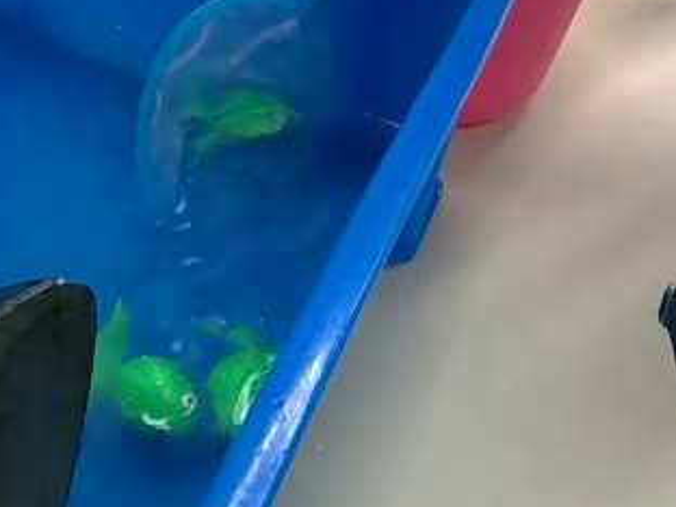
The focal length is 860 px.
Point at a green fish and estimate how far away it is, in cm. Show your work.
Pixel: (159, 399)
Endpoints: (118, 394), (196, 394)
Span in the image = 196 - 118 = 78 px
Actual span ≈ 1.9 cm
Distance from the camera = focal length · actual span / span in the image = 860 · 1.9 / 78 = 20.9 cm
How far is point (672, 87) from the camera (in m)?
0.360
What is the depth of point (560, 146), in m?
0.328
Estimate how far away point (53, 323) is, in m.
0.082
